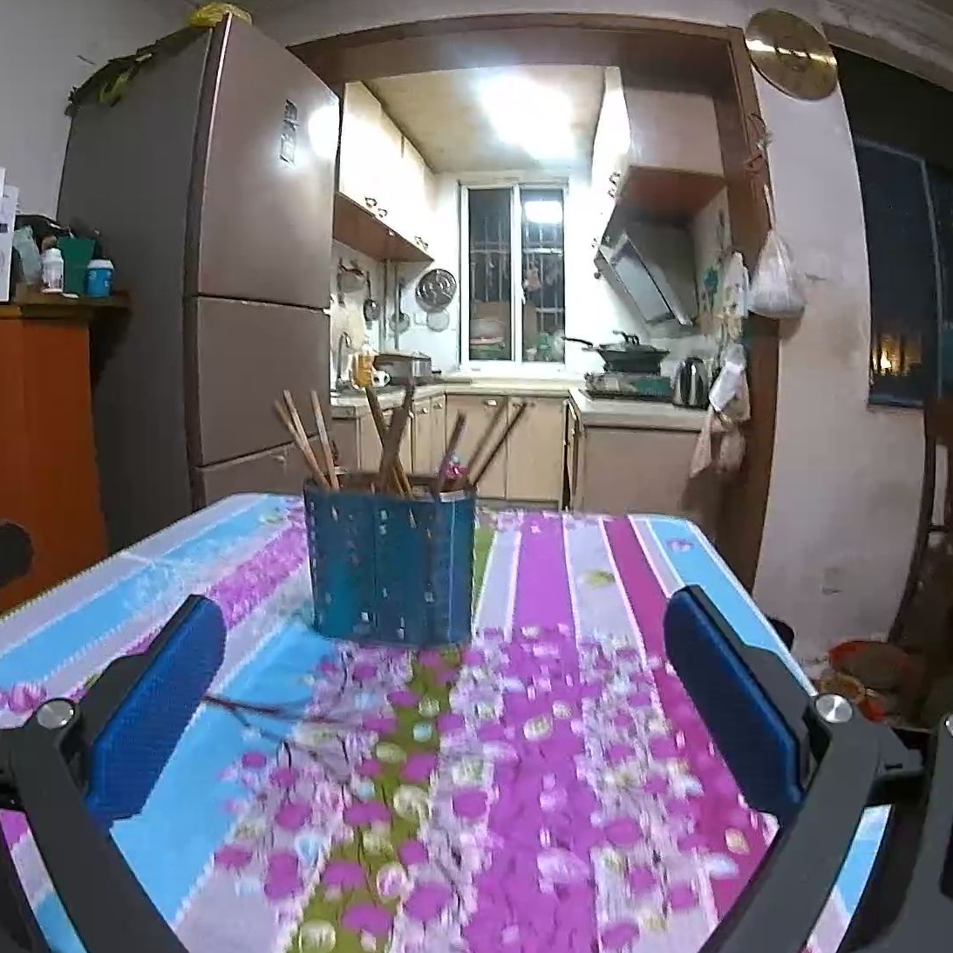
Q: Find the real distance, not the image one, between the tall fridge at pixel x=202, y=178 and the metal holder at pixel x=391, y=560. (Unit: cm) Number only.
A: 91.6
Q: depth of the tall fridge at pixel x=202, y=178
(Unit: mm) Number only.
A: 904
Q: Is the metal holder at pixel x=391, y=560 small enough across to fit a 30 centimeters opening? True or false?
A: true
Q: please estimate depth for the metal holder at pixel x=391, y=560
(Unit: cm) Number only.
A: 42.5
